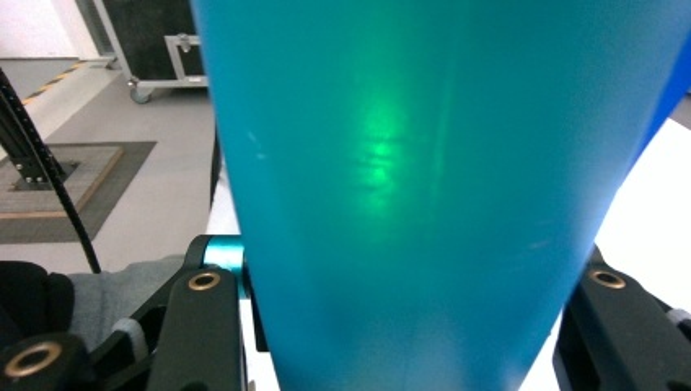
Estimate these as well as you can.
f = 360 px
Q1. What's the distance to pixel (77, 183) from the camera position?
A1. 150 cm

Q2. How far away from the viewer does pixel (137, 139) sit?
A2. 177 cm

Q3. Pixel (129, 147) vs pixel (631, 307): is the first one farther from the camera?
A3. yes

